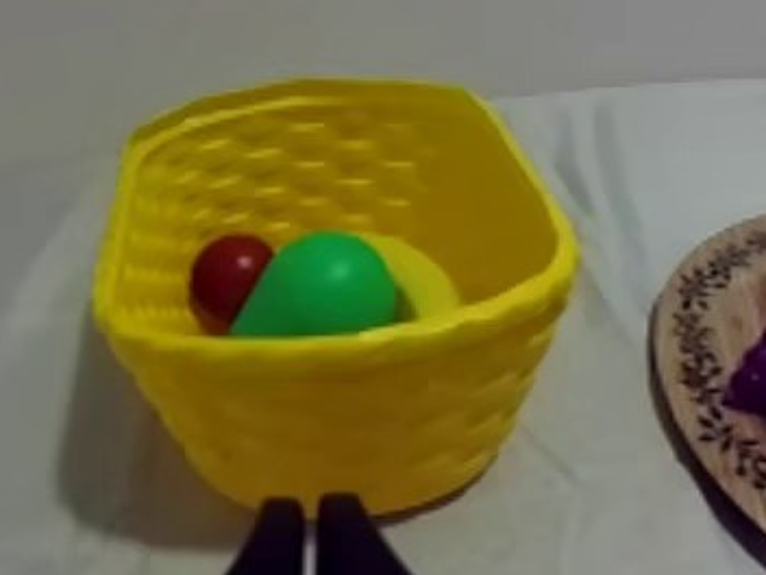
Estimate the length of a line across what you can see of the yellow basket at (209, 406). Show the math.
True size ≈ 18.4 cm
Opposite edges: (94, 279), (563, 308)
Size in pixels = √((563 − 94)² + (308 − 279)²) = 470 px
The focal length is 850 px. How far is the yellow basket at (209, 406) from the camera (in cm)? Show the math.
Distance from the camera = focal length × true size / size in pixels = 850 × 18.4 / 470 = 33.3 cm
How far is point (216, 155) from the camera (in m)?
0.47
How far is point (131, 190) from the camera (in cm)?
40.5
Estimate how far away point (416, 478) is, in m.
0.33
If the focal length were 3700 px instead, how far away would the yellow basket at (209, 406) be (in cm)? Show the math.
Distance from the camera = focal length × true size / size in pixels = 3700 × 18.4 / 470 = 144.9 cm
